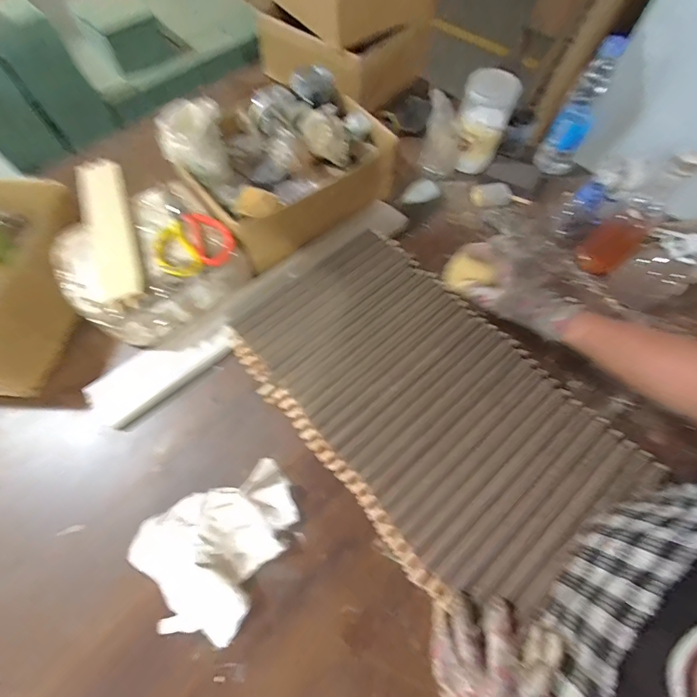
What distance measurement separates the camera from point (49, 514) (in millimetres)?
458

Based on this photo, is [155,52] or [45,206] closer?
[45,206]

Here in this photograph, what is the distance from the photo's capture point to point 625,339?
0.377 metres

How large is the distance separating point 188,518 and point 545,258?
2.282 ft

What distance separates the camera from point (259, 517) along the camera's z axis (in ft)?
1.402

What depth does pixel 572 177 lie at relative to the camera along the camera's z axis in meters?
0.677

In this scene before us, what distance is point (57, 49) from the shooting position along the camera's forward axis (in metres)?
0.808

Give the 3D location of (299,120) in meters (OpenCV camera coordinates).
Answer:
(-0.085, -0.395, 0.601)

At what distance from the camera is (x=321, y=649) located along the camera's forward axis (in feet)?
1.300

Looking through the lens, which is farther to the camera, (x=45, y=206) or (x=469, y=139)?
(x=469, y=139)

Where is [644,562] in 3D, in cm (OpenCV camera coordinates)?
(19.8, 14.3, 23.2)

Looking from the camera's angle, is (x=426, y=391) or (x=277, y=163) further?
(x=277, y=163)

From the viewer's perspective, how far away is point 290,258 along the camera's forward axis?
609mm

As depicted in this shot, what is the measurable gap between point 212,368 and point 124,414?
13.8 centimetres

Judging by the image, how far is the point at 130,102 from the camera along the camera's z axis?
3.385 ft

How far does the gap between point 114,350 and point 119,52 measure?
47.54 inches

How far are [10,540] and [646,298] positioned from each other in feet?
3.138

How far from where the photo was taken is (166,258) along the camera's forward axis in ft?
1.655

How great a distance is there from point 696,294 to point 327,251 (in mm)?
603

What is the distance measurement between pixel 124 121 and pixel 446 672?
1.407 meters

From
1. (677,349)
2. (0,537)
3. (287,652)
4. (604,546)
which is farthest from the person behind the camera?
(0,537)

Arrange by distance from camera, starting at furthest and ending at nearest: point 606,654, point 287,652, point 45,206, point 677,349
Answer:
point 45,206
point 287,652
point 677,349
point 606,654

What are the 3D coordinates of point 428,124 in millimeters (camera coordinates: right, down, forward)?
(154, -429, 664)
